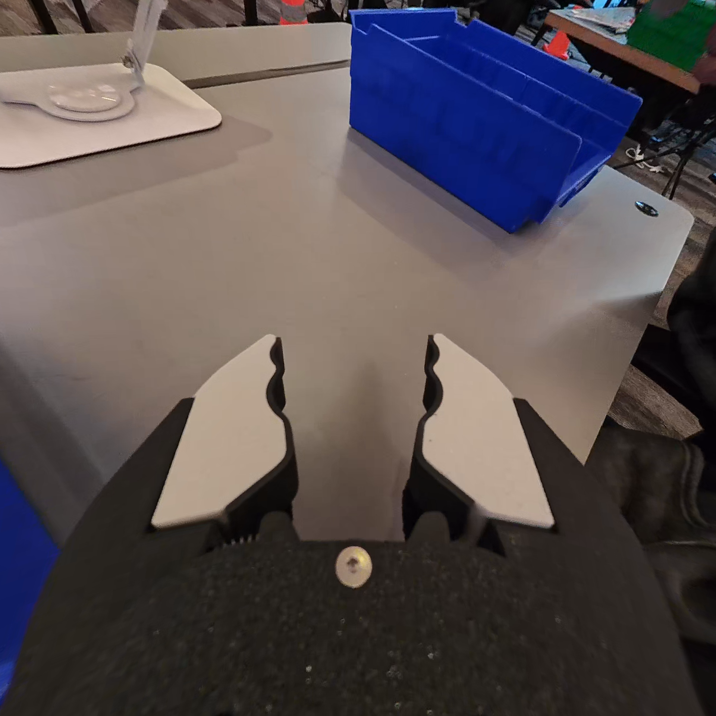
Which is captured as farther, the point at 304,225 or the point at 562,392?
the point at 304,225

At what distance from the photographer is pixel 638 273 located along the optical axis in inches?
13.79

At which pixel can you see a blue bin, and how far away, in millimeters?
(465, 116), 299 millimeters

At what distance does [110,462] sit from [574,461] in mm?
208

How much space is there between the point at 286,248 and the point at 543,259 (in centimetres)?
27.5

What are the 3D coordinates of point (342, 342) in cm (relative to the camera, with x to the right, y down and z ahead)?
(-1.2, -1.1, 22.8)

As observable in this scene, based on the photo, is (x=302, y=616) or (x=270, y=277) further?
(x=270, y=277)

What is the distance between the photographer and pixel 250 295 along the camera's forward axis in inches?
9.24

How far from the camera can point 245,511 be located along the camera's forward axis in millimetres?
64

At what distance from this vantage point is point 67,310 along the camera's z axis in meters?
0.201

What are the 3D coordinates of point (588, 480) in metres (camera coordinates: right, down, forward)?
(0.051, 0.027, 0.067)

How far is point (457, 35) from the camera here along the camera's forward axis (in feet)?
1.387

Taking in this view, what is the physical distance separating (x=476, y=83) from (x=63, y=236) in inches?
14.64

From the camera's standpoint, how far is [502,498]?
0.063 m

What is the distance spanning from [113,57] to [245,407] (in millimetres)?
569

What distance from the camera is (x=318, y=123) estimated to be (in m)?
0.394

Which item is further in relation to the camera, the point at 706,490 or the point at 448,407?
the point at 706,490

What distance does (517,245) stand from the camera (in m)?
0.335
